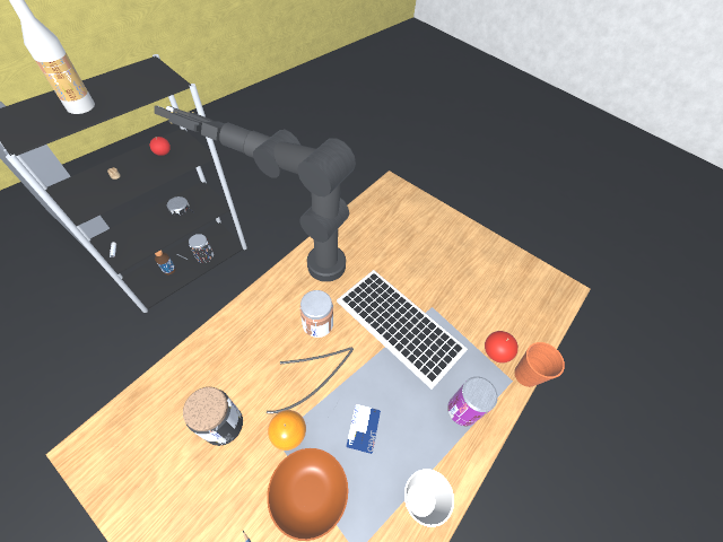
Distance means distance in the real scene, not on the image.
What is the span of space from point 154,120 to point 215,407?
2386 mm

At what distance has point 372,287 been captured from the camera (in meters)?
0.950

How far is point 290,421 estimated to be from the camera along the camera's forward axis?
71.7cm

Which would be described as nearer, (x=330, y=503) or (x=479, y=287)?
(x=330, y=503)

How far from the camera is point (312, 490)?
27.94 inches

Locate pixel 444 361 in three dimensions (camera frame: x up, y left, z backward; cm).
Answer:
(-20.3, -18.6, -85.4)

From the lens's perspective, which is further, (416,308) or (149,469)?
(416,308)

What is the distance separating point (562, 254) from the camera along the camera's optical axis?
2.038 metres

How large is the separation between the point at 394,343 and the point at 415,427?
0.180m

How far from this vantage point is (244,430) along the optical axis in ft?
2.510

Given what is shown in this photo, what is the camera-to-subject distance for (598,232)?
214.4 cm

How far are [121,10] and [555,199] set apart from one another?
2572mm

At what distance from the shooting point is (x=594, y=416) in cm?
156.8

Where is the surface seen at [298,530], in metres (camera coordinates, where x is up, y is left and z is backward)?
(-0.449, 0.109, -0.662)

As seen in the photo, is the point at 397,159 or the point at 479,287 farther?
the point at 397,159

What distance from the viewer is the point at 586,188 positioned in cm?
234.5

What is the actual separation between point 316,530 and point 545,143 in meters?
2.655
